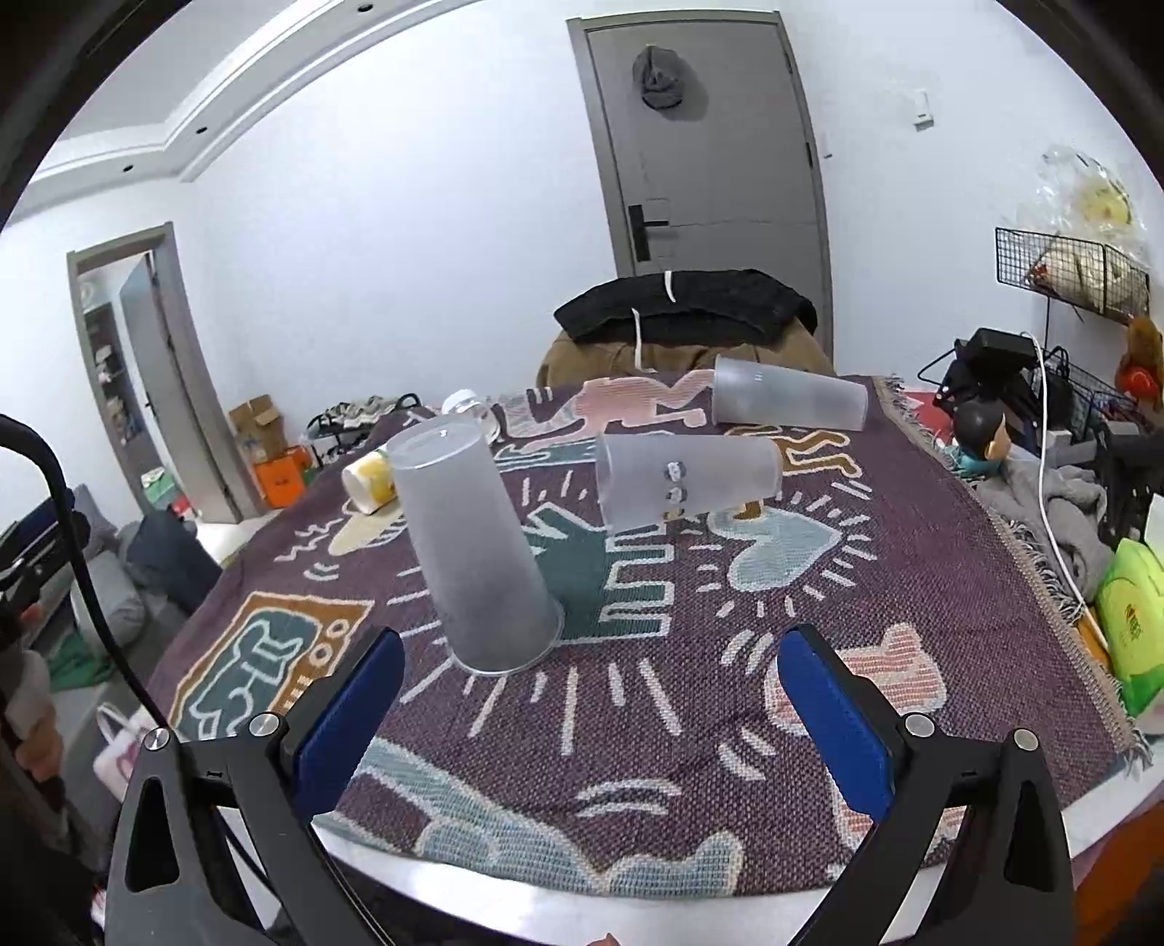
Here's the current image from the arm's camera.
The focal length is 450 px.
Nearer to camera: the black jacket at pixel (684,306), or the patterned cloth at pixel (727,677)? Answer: patterned cloth
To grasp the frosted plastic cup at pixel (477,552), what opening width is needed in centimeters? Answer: 6.5
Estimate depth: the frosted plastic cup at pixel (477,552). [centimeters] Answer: 24.2
